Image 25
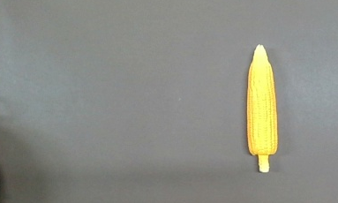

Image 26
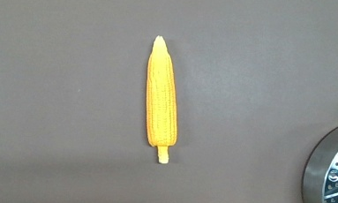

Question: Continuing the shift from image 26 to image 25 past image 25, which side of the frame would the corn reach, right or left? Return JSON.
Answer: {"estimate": "right"}

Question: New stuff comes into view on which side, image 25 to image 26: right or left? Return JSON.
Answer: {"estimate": "right"}

